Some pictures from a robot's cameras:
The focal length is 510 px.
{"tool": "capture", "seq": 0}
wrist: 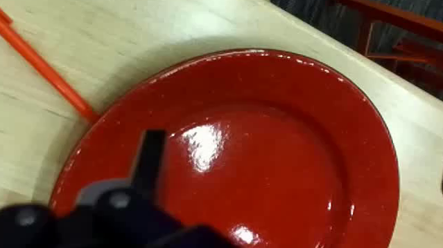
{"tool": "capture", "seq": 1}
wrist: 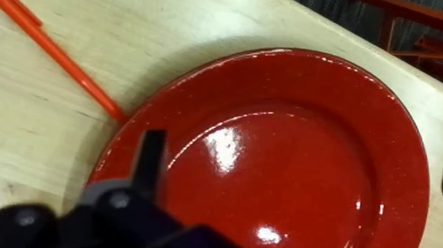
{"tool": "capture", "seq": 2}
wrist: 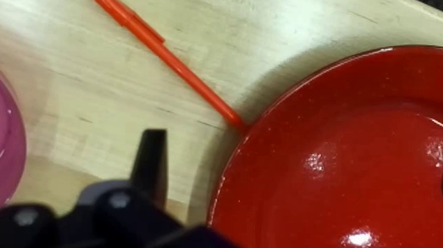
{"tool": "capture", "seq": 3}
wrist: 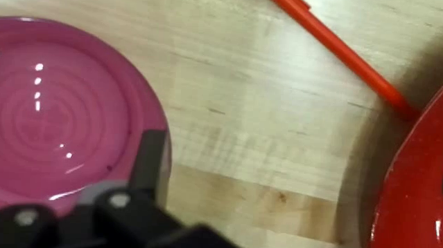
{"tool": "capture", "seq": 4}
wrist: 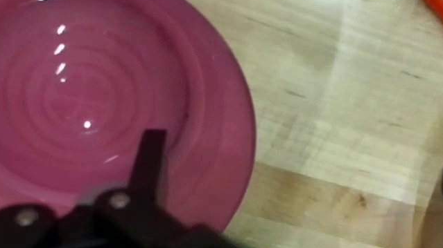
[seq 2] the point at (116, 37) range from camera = 308 mm
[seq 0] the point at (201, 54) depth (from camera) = 330 mm
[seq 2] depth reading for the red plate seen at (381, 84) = 323 mm
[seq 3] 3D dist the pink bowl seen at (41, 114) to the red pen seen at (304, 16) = 137 mm
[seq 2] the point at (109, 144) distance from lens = 328 mm
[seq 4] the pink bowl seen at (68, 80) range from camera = 193 mm
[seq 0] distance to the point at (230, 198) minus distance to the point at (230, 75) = 49 mm
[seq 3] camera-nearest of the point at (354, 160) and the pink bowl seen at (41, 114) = The pink bowl seen at (41, 114)
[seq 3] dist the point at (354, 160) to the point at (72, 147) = 152 mm
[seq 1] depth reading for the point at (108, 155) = 303 mm
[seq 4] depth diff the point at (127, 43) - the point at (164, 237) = 94 mm
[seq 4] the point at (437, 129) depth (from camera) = 226 mm
